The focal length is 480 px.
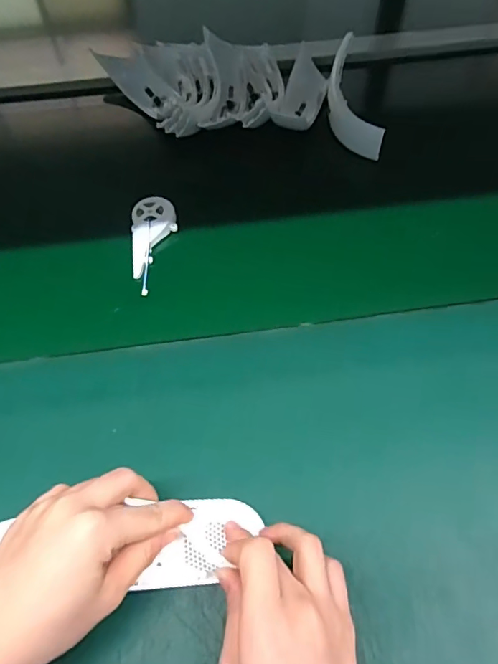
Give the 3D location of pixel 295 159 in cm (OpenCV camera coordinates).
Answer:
(6.0, -22.3, 62.0)

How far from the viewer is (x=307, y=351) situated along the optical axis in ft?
1.374

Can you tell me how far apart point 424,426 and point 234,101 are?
45.8 cm

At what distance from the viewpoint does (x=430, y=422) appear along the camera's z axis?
0.385 meters

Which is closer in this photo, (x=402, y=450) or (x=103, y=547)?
(x=103, y=547)

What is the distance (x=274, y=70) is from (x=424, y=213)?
26.7 cm

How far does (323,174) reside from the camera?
0.620 m

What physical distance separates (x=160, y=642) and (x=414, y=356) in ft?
0.949

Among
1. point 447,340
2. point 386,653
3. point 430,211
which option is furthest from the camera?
point 430,211

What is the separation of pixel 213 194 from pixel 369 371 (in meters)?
0.370

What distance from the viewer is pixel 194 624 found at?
1.043 feet

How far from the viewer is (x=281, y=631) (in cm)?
24.7

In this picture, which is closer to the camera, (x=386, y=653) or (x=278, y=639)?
(x=278, y=639)

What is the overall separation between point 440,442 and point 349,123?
0.367 metres

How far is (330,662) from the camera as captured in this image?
0.253 meters

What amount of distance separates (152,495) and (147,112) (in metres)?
0.487

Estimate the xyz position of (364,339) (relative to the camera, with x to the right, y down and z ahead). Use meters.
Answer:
(0.102, 0.007, 0.420)

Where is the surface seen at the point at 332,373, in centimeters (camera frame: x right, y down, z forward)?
(7.1, 3.6, 40.8)

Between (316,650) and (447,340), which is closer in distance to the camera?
(316,650)

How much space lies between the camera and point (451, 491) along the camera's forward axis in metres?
0.357

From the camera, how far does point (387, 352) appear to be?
0.414m

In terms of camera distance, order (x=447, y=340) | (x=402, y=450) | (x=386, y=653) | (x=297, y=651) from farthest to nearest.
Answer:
(x=447, y=340) > (x=402, y=450) > (x=386, y=653) > (x=297, y=651)

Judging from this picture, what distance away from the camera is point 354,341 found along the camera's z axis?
0.419 metres
